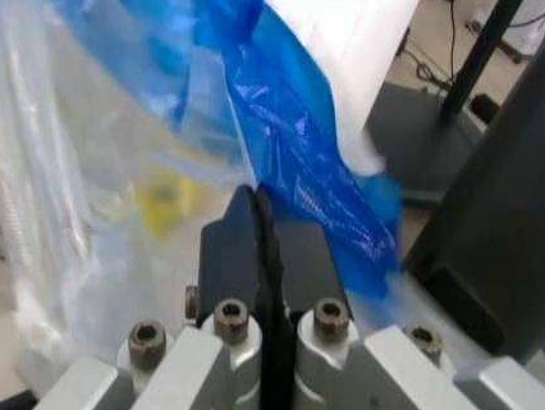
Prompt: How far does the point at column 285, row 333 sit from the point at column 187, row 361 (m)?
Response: 0.027

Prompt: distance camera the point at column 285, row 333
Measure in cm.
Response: 9.3

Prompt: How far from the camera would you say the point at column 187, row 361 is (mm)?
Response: 72

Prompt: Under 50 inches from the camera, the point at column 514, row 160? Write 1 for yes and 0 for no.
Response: 1

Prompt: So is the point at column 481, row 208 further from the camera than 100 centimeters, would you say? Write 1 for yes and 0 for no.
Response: 0

